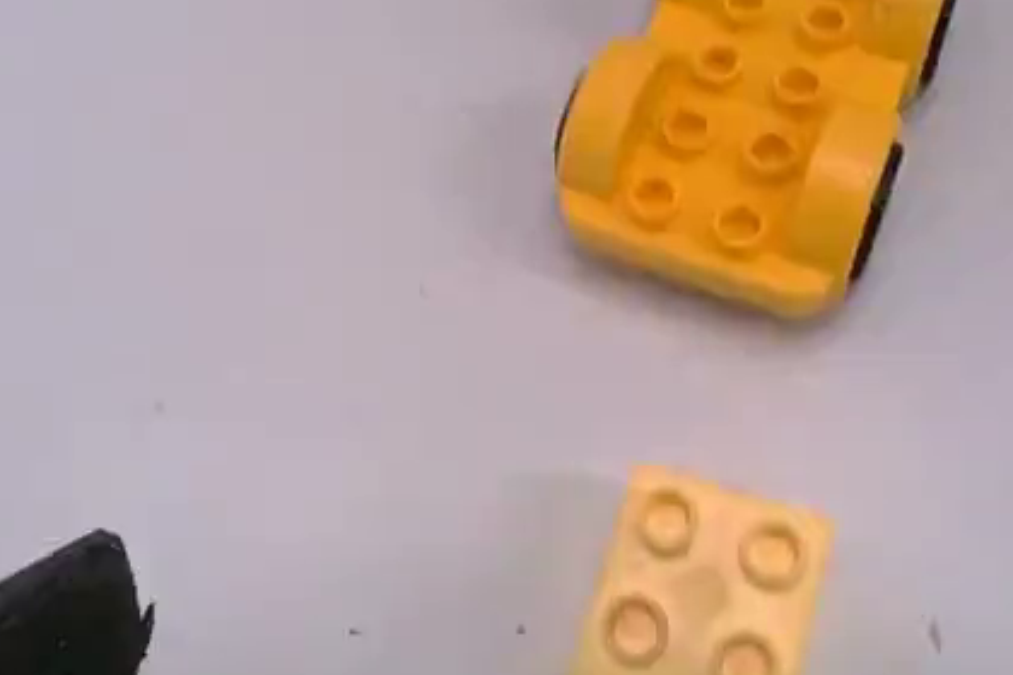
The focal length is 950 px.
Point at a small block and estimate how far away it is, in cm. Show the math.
Pixel: (700, 644)
Opposite edges: (584, 627), (801, 674)
Size in the image = √((801 - 584)² + (674 - 627)²) = 222 px
Actual size ≈ 3.0 cm
Depth = focal length × actual size / size in the image = 950 × 3.0 / 222 = 12.8 cm
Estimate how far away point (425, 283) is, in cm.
19.1
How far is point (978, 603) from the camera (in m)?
0.15
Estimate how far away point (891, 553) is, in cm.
15.7
